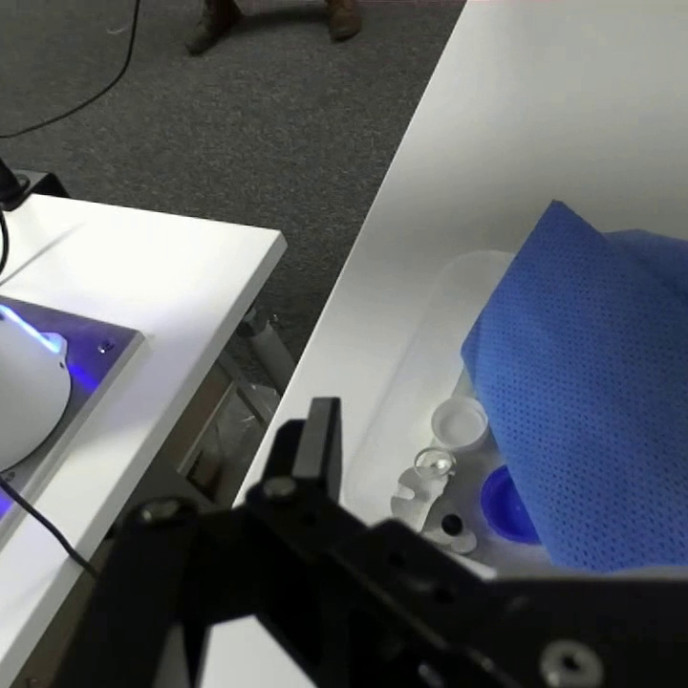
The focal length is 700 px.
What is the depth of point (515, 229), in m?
0.46
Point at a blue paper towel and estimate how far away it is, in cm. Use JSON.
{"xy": [633, 328], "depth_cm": 30.5}
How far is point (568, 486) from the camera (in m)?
0.29
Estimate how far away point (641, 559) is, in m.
0.25
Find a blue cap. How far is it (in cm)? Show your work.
Pixel: (505, 512)
Endpoints: (489, 476), (518, 542)
Span in pixels = √((518 − 489)² + (542 − 476)²) = 72 px
Physical span ≈ 3.5 cm
Distance from the camera = focal length × physical span ÷ span in pixels = 700 × 3.5 ÷ 72 = 34.0 cm
